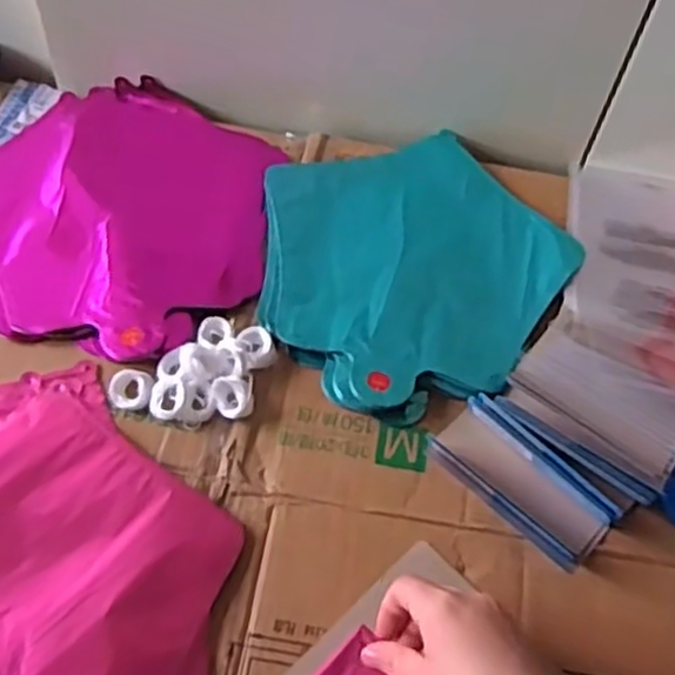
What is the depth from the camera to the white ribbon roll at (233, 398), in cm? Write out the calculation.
Opposite edges: (208, 397), (254, 397)
Actual size across the line of sight ≈ 3.0 cm
Size in the image = 254 − 208 = 46 px
Focal length ≈ 830 px
Distance from the camera = focal length × actual size ÷ size in the image = 830 × 3.0 ÷ 46 = 54.1 cm
